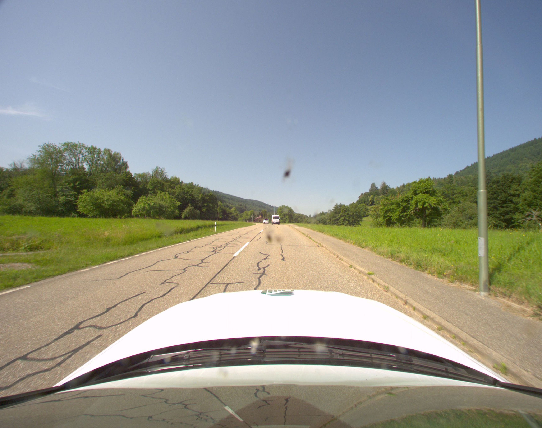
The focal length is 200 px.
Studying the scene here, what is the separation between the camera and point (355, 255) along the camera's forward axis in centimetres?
698

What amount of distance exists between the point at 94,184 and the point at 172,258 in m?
86.8

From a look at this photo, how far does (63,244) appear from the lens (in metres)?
8.91

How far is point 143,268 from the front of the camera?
5.99 metres

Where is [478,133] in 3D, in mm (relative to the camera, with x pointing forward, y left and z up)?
(3703, -3721, 1439)

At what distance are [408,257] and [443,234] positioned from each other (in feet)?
13.9

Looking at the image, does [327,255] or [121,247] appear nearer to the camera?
[327,255]

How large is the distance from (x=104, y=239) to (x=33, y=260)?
10.7 feet

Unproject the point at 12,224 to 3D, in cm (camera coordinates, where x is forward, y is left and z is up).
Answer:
(1141, 1478, -64)

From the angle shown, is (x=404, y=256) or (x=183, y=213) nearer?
(x=404, y=256)

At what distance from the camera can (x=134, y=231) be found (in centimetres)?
1123

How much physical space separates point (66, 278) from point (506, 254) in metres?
10.7

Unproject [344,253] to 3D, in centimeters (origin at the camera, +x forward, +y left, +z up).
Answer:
(730, -252, -146)

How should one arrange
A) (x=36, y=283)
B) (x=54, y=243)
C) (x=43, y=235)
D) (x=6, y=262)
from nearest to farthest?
1. (x=36, y=283)
2. (x=6, y=262)
3. (x=54, y=243)
4. (x=43, y=235)

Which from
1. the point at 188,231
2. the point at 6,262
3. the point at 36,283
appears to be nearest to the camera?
the point at 36,283

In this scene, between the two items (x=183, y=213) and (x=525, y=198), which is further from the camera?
(x=183, y=213)

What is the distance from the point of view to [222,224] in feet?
94.6

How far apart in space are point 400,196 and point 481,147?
2964 centimetres

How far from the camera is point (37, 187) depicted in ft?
191

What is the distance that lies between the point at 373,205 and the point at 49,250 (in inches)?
1543

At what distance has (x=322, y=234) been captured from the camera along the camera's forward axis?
15.0 meters

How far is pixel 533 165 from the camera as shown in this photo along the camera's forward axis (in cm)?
4472

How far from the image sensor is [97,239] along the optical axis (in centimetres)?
962
